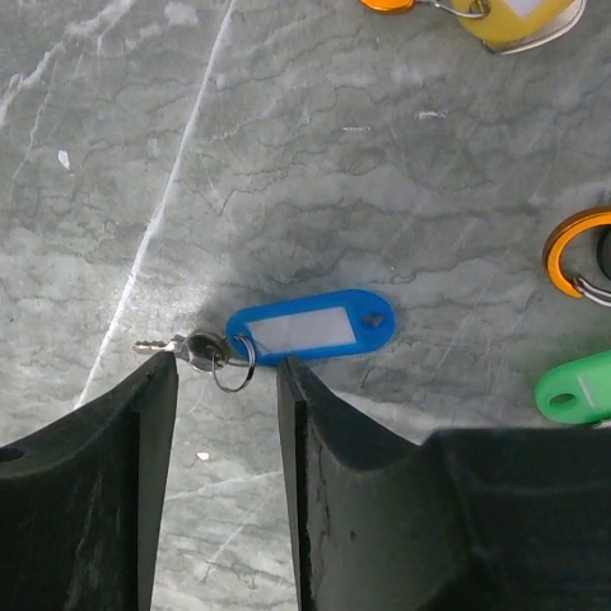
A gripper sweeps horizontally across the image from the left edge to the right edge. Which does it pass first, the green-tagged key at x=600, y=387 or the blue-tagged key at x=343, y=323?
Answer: The blue-tagged key.
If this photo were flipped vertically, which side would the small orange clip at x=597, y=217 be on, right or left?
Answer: Right.
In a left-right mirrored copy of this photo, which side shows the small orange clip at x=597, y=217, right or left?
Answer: Left.
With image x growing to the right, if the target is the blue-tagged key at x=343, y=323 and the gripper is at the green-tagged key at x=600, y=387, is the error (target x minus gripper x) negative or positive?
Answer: Negative.
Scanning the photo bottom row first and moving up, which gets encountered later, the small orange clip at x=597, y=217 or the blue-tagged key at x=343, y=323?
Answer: The small orange clip.
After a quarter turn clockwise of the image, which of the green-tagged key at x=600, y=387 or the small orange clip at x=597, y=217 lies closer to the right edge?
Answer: The small orange clip.
